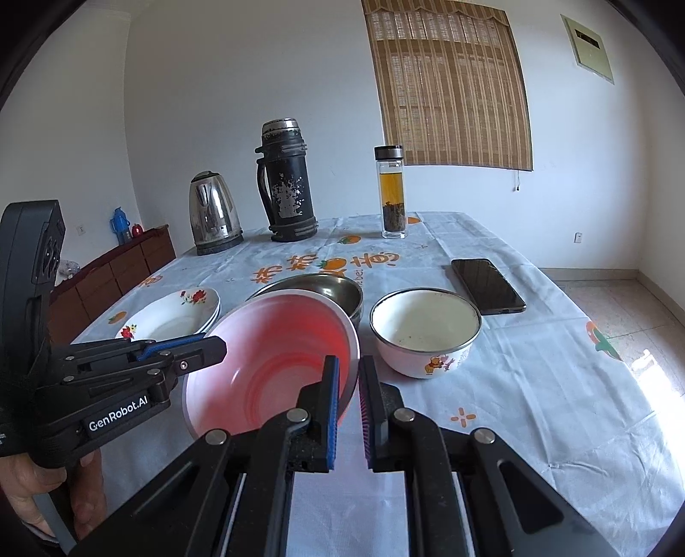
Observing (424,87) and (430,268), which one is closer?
(430,268)

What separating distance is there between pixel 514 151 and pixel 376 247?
1810 mm

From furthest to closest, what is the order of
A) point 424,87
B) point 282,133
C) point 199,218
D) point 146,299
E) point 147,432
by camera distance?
point 424,87, point 199,218, point 282,133, point 146,299, point 147,432

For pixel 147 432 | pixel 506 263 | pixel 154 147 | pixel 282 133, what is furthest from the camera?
pixel 154 147

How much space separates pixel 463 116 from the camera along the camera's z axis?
1446 millimetres

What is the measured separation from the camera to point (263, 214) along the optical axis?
2010 millimetres

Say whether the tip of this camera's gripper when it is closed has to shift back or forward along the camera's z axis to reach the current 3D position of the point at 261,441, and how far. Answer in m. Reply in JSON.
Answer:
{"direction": "back", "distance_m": 0.063}

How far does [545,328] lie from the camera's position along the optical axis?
0.837 feet

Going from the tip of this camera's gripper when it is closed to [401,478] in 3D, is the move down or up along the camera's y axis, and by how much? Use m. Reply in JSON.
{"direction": "down", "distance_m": 0.092}

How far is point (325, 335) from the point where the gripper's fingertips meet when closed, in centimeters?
3.5

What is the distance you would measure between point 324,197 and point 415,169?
0.71 meters

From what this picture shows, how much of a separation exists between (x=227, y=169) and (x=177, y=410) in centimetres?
215.4

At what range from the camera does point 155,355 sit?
4.44 inches

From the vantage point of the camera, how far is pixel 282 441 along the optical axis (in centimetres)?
6.7

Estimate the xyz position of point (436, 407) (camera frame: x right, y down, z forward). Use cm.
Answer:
(7.8, 9.5, 19.9)

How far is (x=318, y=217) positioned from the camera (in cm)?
196.1

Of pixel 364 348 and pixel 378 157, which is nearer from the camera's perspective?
pixel 364 348

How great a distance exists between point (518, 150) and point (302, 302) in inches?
85.40

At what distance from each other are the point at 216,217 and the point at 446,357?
0.73 meters

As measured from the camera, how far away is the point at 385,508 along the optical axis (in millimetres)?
130

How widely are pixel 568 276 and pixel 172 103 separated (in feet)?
13.15

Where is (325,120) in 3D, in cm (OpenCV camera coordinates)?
(-14.0, -125.3, 158.6)

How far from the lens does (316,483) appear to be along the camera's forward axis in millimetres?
152

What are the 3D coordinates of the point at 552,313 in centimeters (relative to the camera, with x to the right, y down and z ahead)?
(28.1, 2.5, 27.5)

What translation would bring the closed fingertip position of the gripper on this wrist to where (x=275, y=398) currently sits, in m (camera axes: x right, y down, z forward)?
(-0.048, 0.033, 0.034)

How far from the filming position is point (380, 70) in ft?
4.51

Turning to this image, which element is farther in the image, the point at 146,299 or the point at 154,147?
the point at 154,147
